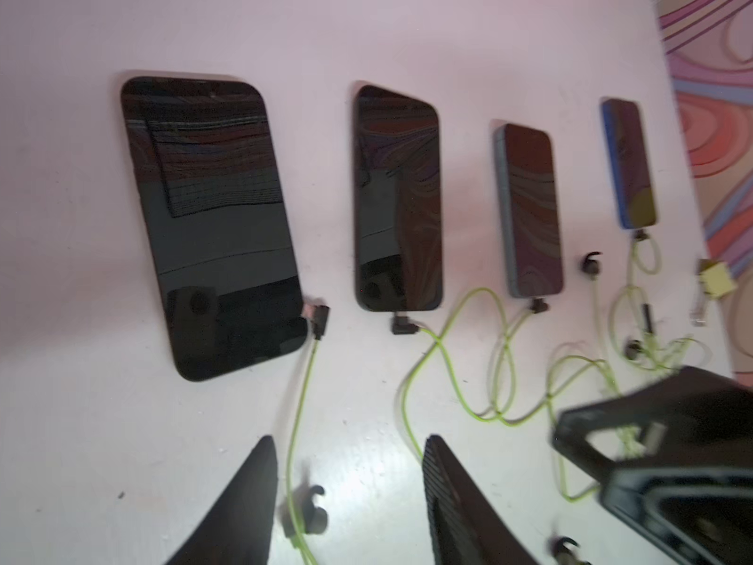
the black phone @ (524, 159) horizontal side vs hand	Right.
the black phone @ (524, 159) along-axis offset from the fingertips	24.4 cm.
